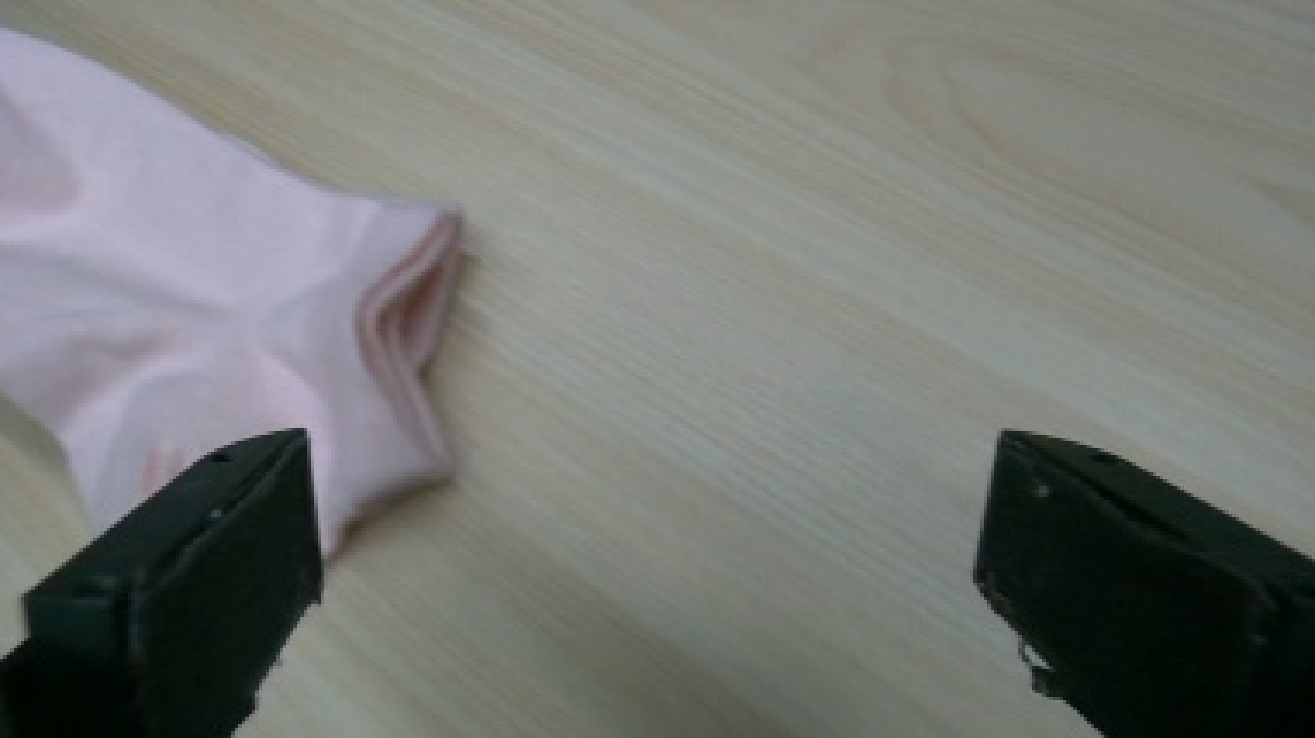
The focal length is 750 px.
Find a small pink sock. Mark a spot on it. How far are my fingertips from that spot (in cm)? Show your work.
Where the fingertips would meet: at (641, 457), depth: about 11.2 cm
Small pink sock: at (188, 301), depth: about 17.6 cm
Ahead = object depth - fingertip depth = 17.6 - 11.2 = 6.4 cm
Right of the fingertips: about -10.1 cm
Down from the fingertips: about -3.3 cm
Distance = sqrt(ahead^2 + right^2 + down^2) = sqrt(6.4^2 + (-10.1)^2 + (-3.3)^2) = 12.4 cm
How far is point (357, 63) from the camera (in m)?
0.204
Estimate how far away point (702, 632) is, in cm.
13.6
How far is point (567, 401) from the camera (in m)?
0.157
